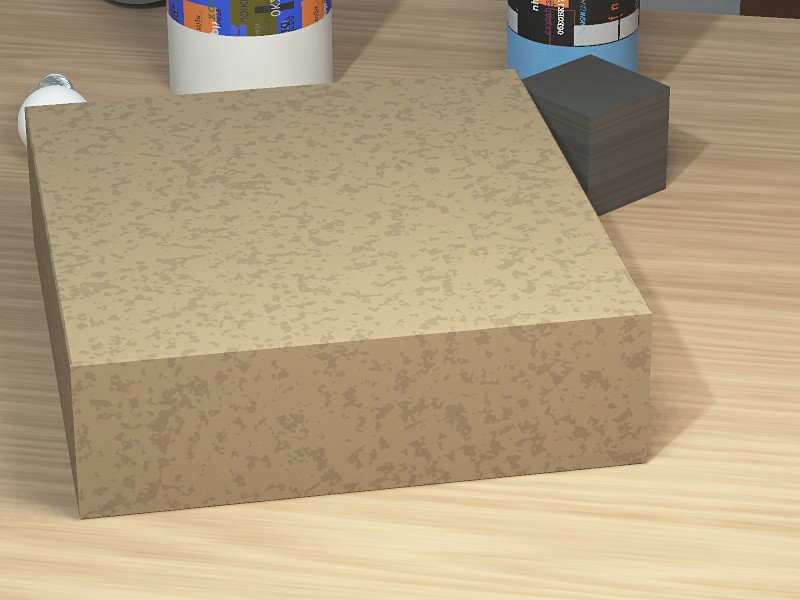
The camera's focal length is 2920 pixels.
Order the block at (606,128) and the box at (328,294) by distance to the camera: which is closest?
Of the block at (606,128) and the box at (328,294), the camera is closer to the box.
Order the point at (459,26) and the point at (59,228) by distance to the camera: which is closest?
Of the point at (459,26) and the point at (59,228), the camera is closer to the point at (59,228).
Order the point at (532,586) and the point at (529,136) by distance to the camera: which is closest?
Of the point at (532,586) and the point at (529,136), the camera is closer to the point at (532,586).
camera to the point at (518,244) distance pls
Give it in cm. A rough figure will do.
The camera is separated from the point at (518,244) by 108 centimeters.
What distance separates the point at (104,217) from the camera? Give it in cm. A rough figure will do.
The depth of the point at (104,217) is 110 centimeters.
